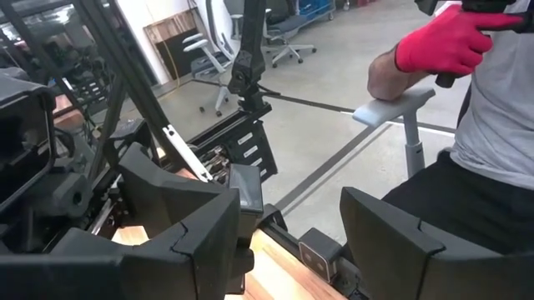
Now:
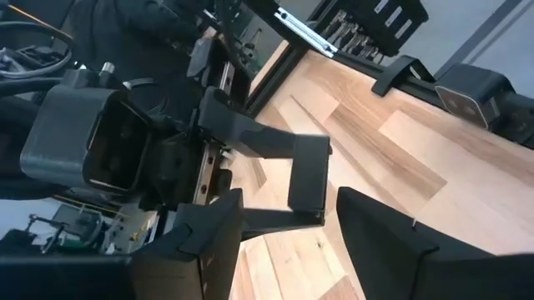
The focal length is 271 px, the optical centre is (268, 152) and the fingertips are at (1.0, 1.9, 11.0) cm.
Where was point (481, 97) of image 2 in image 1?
[329, 259]
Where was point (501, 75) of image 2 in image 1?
[339, 245]
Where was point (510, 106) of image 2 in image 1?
[344, 268]
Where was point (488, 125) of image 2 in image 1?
[330, 280]
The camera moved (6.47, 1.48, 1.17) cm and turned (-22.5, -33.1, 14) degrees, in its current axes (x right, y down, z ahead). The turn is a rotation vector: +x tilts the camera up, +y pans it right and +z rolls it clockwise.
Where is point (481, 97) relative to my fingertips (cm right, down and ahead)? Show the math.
Match in image 1: (329, 259)
Lens distortion: small
Without the rotation = (329, 259) rotated by (22.5, 33.1, -14) degrees = (554, 117)
Shift in x = 554 - 481 = 73 px
Pixels from centre = 554 - 268 = 286 px
Depth = (focal length · move right - pixels from centre · move ahead) / shift = (271 · 6.47 - 286 · 1.17) / 73 = (1753.37 - 334.62) / 73 = 1418.75 / 73 = 19.4 cm
Right of the camera ≈ 15.5 cm
Down from the camera ≈ -4.1 cm
From the fingertips = (right, down, depth) - fingertips = (15.5, -4.1, 19.4) - (1.0, 1.9, 11.0) = (14.5, -6.0, 8.4) cm
Would the fingertips close on that exact spot? no
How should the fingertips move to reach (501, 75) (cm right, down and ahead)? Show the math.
Match in image 1: (339, 245)
Lens distortion: small
Without the rotation = (339, 245) rotated by (22.5, 33.1, -14) degrees = (573, 96)
Shift in x = 573 - 501 = 72 px
Pixels from centre = 573 - 268 = 305 px
Depth = (focal length · move right - pixels from centre · move ahead) / shift = (271 · 6.47 - 305 · 1.17) / 72 = (1753.37 - 356.85) / 72 = 1396.52 / 72 = 19.4 cm
Right of the camera ≈ 16.9 cm
Down from the camera ≈ -5.6 cm
From the fingertips = (right, down, depth) - fingertips = (16.9, -5.6, 19.4) - (1.0, 1.9, 11.0) = (15.9, -7.5, 8.4) cm
Would the fingertips close on that exact spot? no
